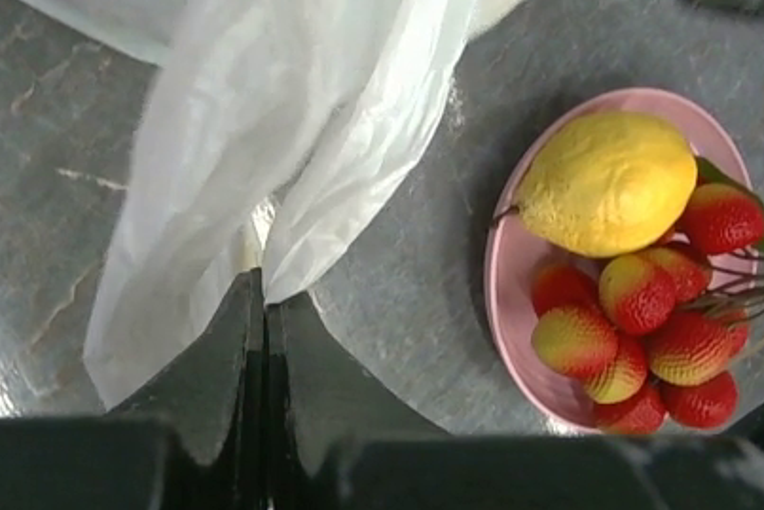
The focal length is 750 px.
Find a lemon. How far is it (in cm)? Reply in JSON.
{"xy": [603, 190], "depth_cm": 35.2}
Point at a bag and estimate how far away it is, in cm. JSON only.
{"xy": [327, 40], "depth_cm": 12.7}
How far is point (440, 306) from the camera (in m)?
0.41
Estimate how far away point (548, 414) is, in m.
0.41
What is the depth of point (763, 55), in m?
0.48
